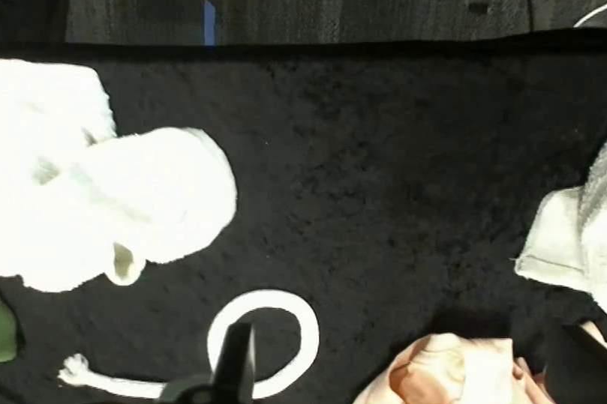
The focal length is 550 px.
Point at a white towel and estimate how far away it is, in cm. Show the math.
Position in the image: (11, 166)
Edge pixels: (57, 292), (69, 64)
Size in pixels = √((69 - 57)² + (292 - 64)²) = 228 px
True size ≈ 17.7 cm
Distance from the camera = focal length · true size / size in pixels = 550 · 17.7 / 228 = 42.7 cm
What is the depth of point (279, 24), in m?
1.224
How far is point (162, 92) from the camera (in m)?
0.385
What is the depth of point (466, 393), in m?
0.404
